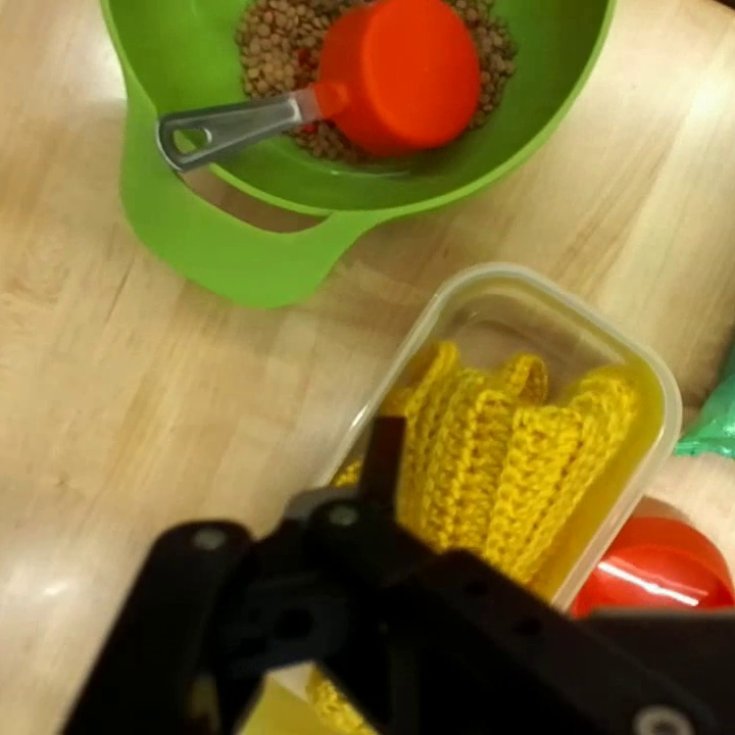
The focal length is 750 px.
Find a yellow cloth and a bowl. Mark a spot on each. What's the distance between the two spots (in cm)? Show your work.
Yellow cloth: at (506, 457), depth ≈ 25.6 cm
Bowl: at (261, 266), depth ≈ 27.8 cm
Difference across the image ≈ 11.3 cm
Depth difference = 27.8 − 25.6 = 2.2 cm
Distance = √(difference across the image² + depth difference²) = √(11.3² + 2.2²) = 11.5 cm
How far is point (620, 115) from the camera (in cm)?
35.1
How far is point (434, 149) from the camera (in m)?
0.330
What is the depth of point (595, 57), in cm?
27.2
